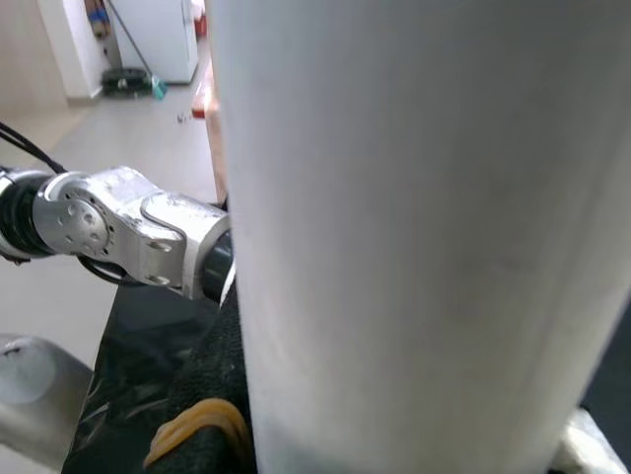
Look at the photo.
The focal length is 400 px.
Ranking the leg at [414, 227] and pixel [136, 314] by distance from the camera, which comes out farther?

pixel [136, 314]

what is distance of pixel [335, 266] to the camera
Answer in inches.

2.0

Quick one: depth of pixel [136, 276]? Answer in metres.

0.247

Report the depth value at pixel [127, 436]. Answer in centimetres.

25.6

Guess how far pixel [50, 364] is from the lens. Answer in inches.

15.7

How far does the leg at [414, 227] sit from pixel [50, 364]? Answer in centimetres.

46.5

